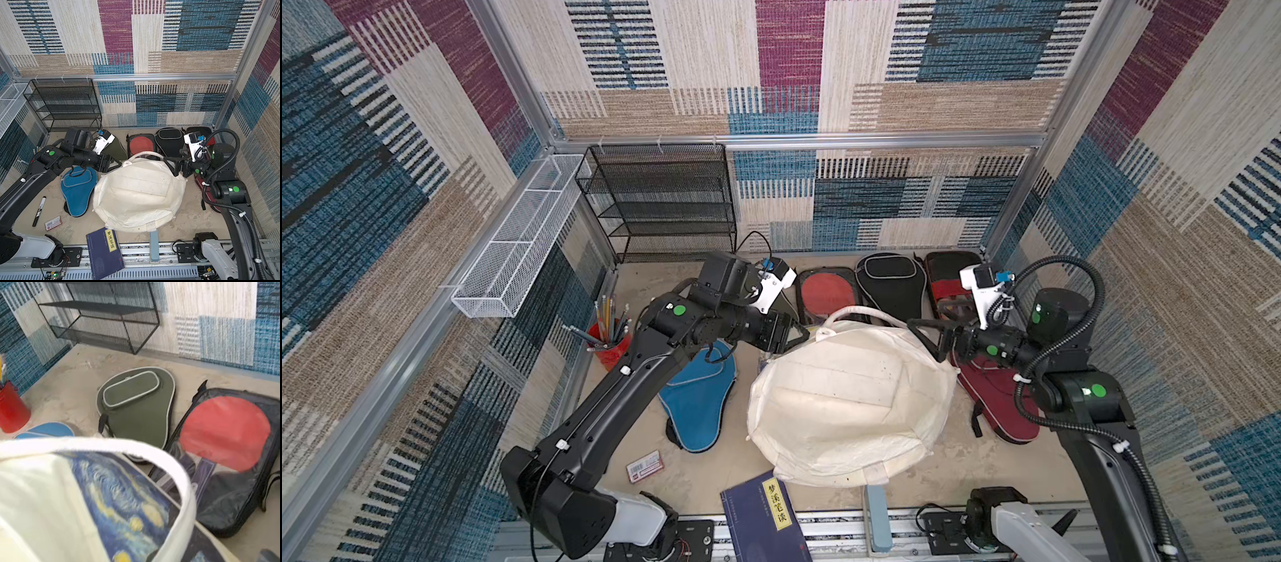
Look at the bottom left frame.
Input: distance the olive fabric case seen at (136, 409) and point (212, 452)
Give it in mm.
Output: That's roughly 208 millimeters.
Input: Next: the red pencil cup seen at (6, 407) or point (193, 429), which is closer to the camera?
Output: Looks like point (193, 429).
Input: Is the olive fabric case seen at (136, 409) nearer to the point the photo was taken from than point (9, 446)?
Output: no
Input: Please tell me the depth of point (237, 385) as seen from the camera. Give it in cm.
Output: 61.9 centimeters, roughly.
